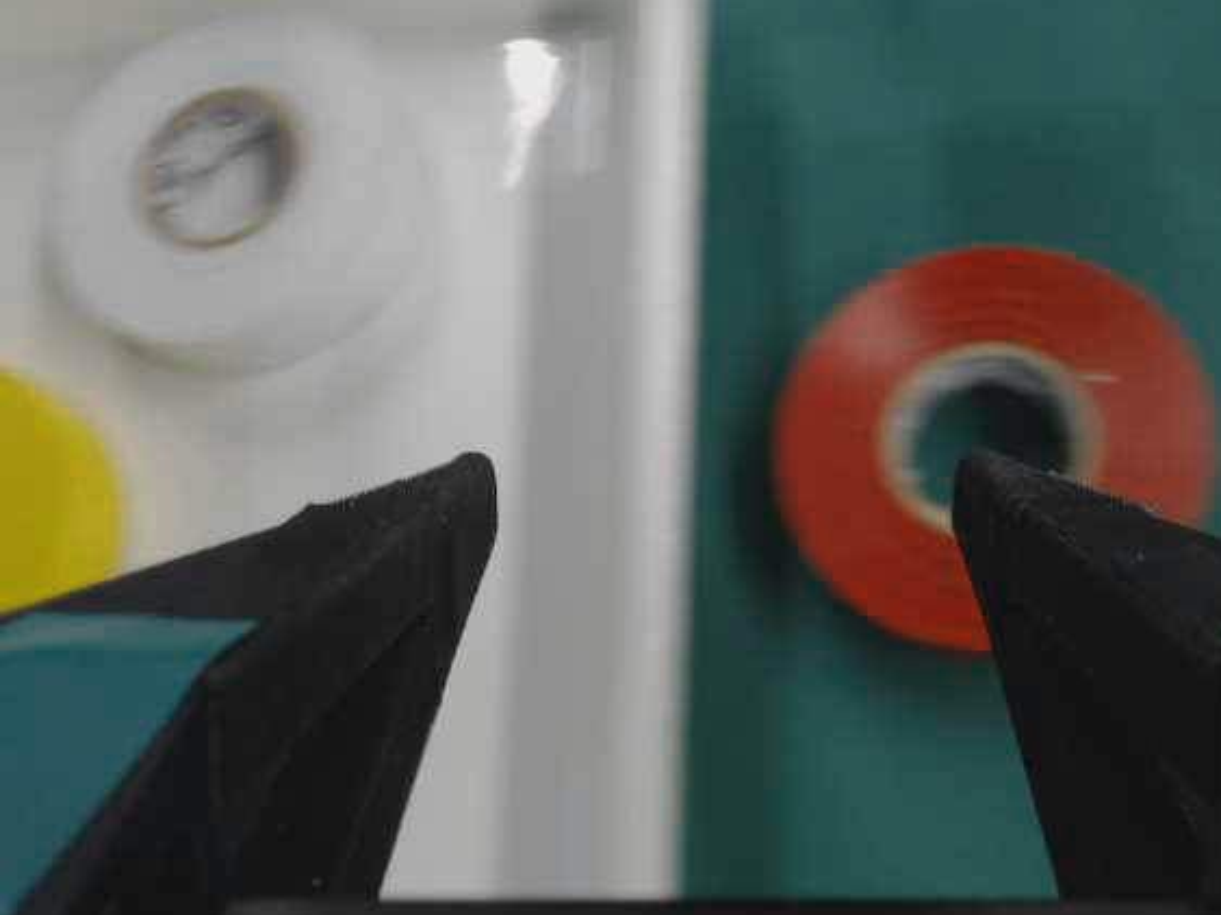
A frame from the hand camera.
Query: To pick up the white roll at (239, 187), how wide is it across? (in mm) Just the number.
Result: 80
